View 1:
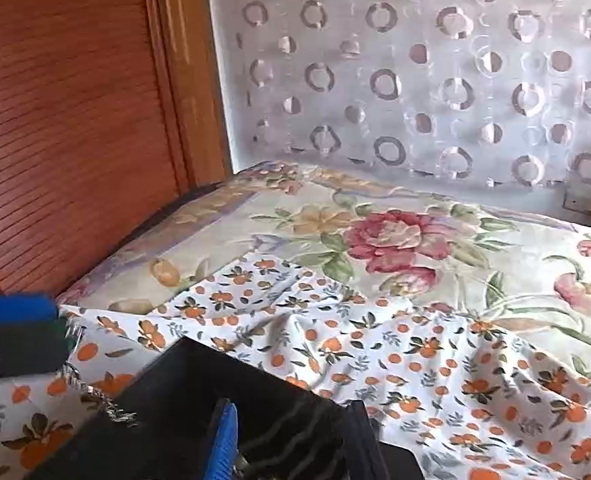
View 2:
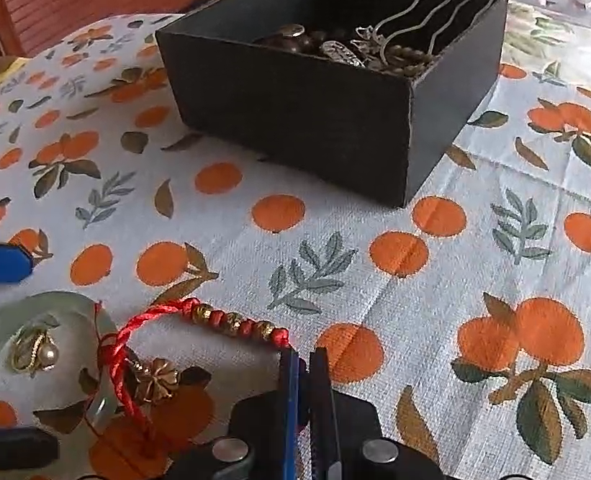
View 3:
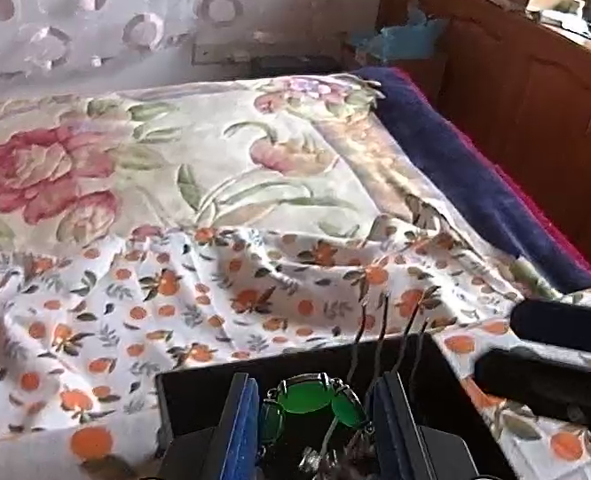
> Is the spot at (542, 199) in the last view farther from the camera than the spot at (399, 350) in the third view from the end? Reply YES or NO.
YES
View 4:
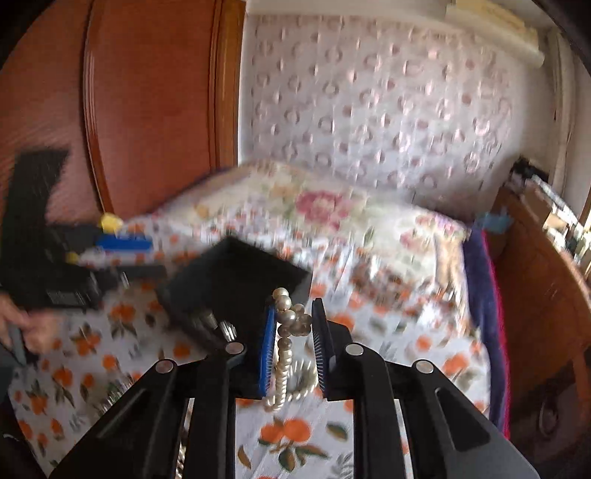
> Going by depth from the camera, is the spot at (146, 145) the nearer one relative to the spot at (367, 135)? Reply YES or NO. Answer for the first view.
YES
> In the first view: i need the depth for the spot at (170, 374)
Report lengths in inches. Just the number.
8.6
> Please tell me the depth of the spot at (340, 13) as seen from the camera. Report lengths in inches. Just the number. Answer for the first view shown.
67.2
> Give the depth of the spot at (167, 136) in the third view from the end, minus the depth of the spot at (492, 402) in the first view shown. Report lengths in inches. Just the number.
-11.4
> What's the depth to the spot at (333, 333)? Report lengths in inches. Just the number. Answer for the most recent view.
3.5
